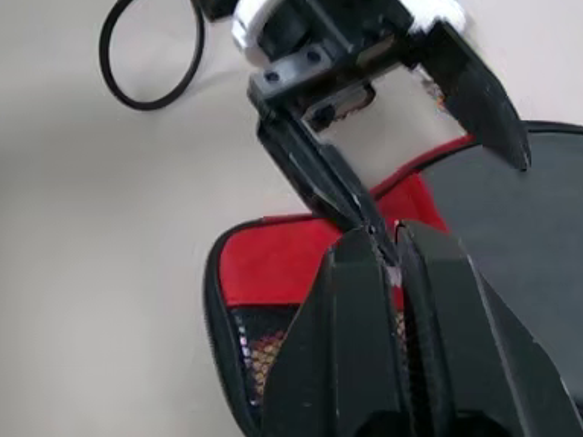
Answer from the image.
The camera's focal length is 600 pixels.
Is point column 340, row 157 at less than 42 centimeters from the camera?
Yes.
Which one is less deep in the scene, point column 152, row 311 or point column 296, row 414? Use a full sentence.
Looking at point column 152, row 311 and point column 296, row 414, what sits nearer the lens is point column 296, row 414.
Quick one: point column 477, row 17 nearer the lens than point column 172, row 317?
No.
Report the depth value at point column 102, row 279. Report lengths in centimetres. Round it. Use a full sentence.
The distance from the camera to point column 102, row 279 comes out to 30 centimeters.
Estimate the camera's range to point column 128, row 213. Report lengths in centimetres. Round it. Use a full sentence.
From where the picture was taken, point column 128, row 213 is about 32 centimeters away.
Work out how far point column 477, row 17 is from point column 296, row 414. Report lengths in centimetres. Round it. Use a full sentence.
The straight-line distance between point column 477, row 17 and point column 296, row 414 is 40 centimeters.
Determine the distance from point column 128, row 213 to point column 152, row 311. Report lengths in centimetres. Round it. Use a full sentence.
The vector from point column 128, row 213 to point column 152, row 311 has a length of 6 centimeters.
